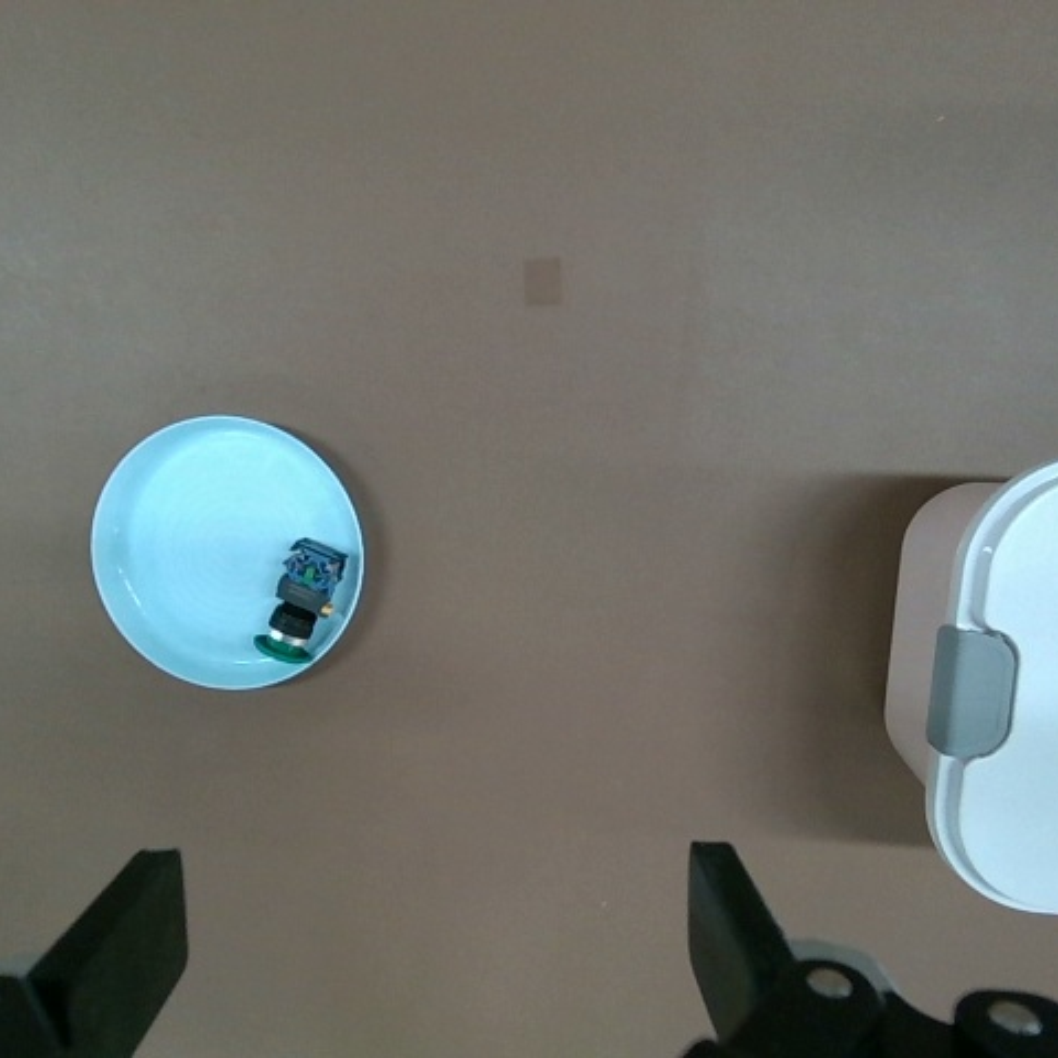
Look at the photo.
The switch lands on which side, left or right, if the image is flipped side-to-side?
Right

Turning the picture 90 degrees anticlockwise into portrait, which half would hold the switch, the top or bottom?
Bottom

